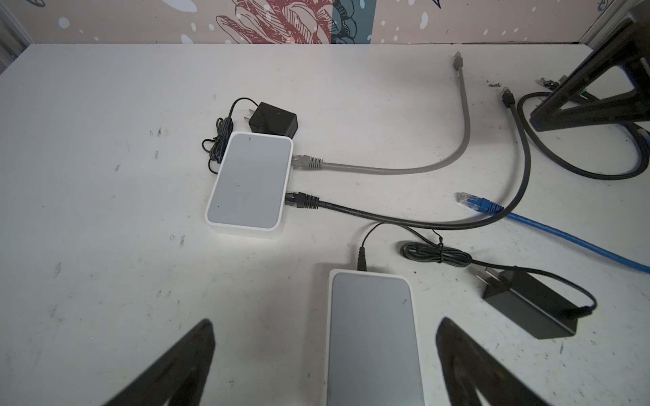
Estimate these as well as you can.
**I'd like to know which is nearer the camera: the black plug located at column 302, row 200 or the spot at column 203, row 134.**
The black plug located at column 302, row 200.

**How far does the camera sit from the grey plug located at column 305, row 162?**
272 mm.

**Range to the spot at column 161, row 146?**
276 mm.

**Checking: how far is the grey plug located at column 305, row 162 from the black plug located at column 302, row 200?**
53 mm.

